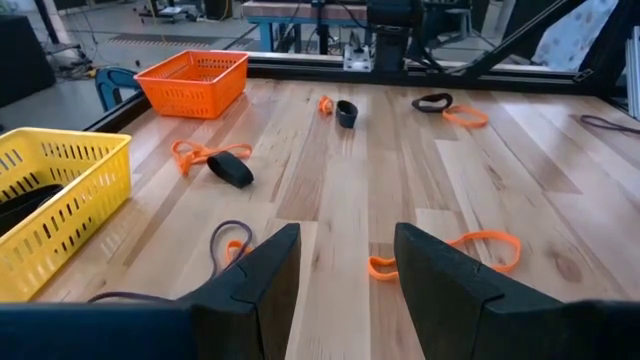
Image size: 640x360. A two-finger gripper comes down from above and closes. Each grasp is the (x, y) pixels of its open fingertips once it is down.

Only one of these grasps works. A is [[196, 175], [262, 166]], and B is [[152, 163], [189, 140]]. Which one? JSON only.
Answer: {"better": "A", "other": "misses"}

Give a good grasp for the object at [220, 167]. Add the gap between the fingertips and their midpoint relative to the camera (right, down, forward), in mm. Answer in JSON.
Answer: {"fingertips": [[204, 177], [239, 151]], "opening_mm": 58, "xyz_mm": [-106, -20, 347]}

